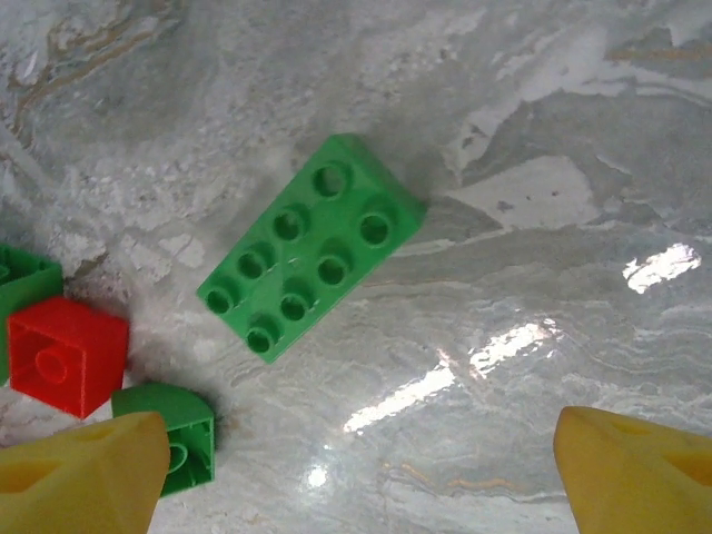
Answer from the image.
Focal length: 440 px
Give me the direct distance from the spot at column 244, row 75 to the green brick located at column 312, row 245.
A: 5 cm
B: 8 cm

A

Does the green brick located at column 312, row 245 appear deeper in the image than the spot at column 136, row 158?
A: No
B: Yes

A

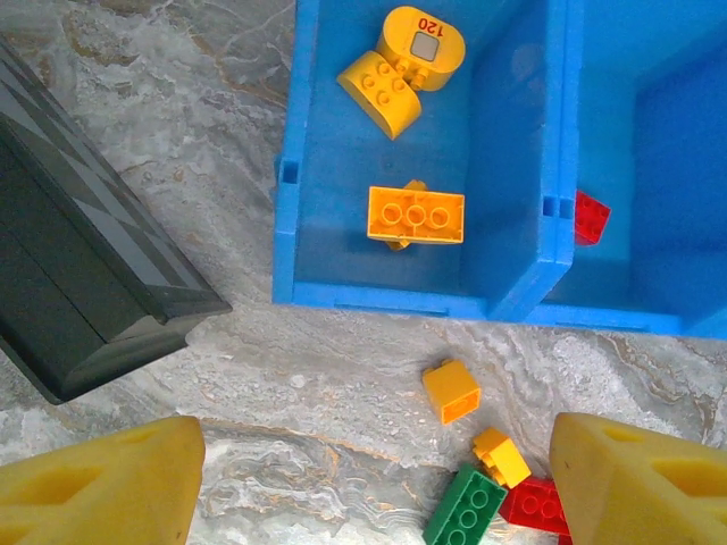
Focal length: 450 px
Give me the direct distance from the flat orange brick located at column 416, row 212 to the curved orange brick located at column 381, row 89.
A: 7 cm
B: 10 cm

B

Does the curved orange brick located at column 381, row 89 appear deeper in the image than the spot at column 660, row 478?
A: Yes
B: No

A

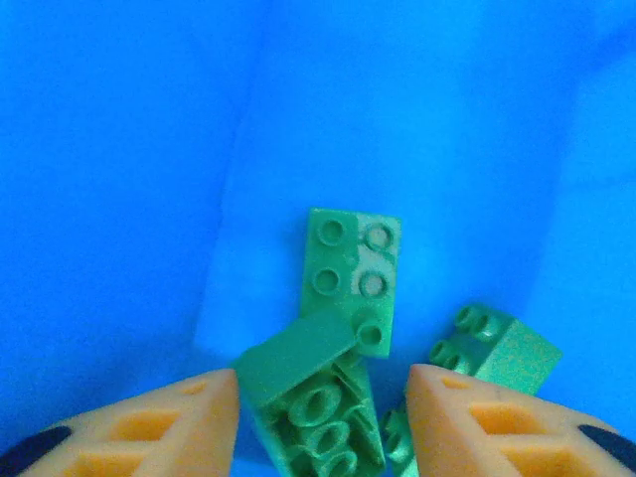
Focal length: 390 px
Give me the direct distance from the spot at column 196, row 329 to the spot at column 146, row 71.
A: 30 cm
B: 10 cm
C: 6 cm
D: 17 cm

B

Does the spot at column 196, row 329 appear deeper in the image than the spot at column 501, row 373?
A: Yes
B: No

A

